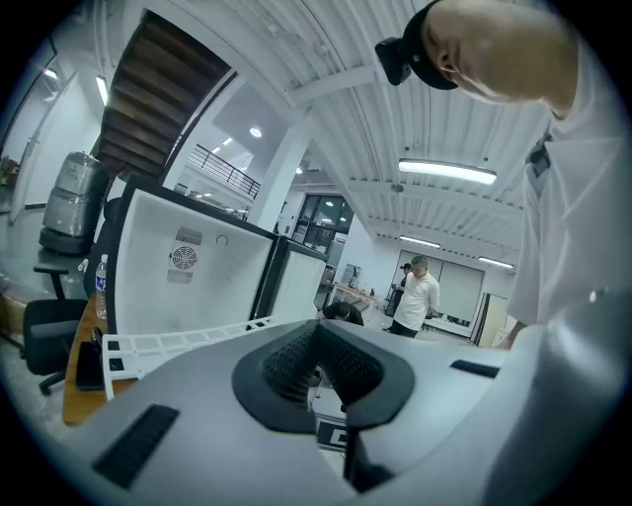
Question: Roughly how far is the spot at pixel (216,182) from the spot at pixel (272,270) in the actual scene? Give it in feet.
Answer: 17.3

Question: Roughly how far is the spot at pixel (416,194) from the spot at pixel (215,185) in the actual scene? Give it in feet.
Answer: 18.1

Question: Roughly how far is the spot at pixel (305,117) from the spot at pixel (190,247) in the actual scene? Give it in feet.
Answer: 6.6

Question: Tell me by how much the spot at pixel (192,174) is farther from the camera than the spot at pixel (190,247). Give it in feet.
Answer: 9.9

